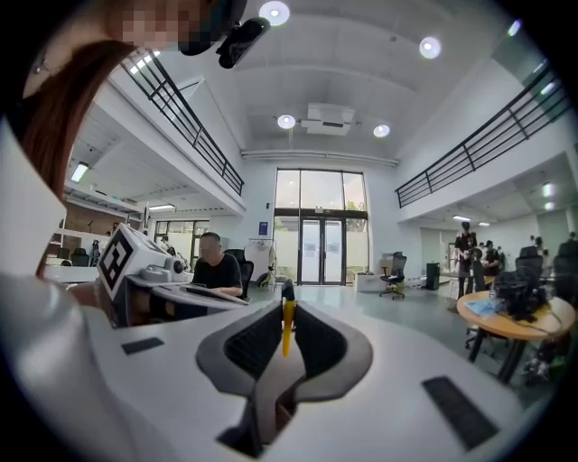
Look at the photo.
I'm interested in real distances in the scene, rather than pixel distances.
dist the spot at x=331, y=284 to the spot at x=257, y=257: 2.54 metres
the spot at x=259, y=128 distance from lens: 4.19 metres
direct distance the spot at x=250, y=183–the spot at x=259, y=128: 2.09 metres
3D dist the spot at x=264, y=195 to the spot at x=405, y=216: 4.89 metres
